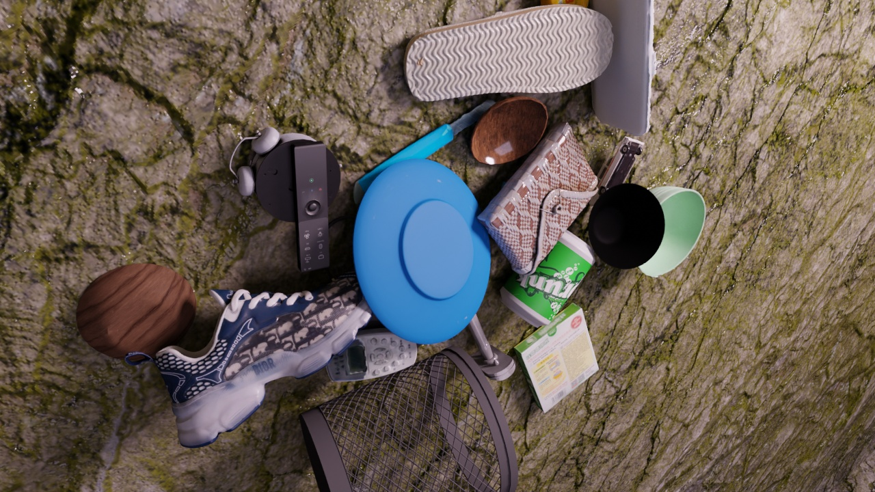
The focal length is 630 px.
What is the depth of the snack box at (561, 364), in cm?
108.0
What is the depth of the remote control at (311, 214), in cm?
68.7
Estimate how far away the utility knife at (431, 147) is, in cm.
76.9
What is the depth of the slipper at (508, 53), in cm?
74.8
